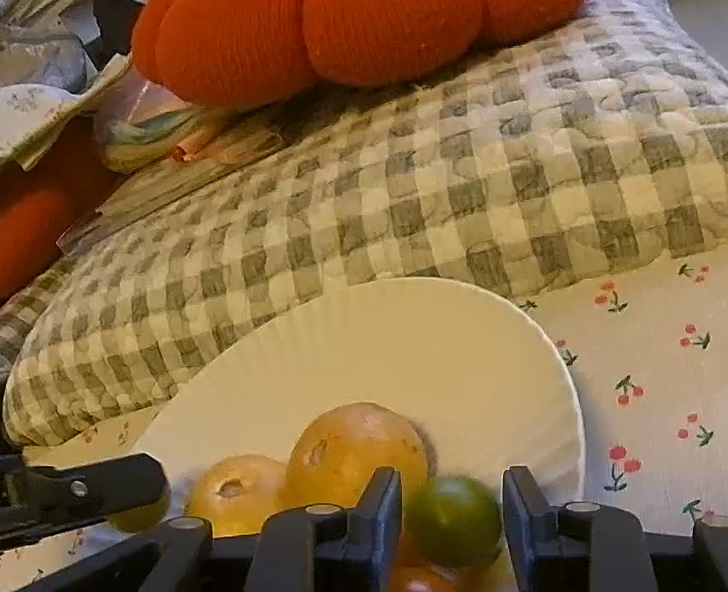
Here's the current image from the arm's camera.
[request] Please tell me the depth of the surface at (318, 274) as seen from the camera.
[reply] Around 12.5 inches.
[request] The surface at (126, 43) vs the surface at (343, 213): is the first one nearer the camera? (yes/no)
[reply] No.
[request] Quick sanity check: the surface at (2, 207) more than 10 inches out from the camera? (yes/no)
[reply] Yes.
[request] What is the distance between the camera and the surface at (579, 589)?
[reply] Around 3.6 inches.
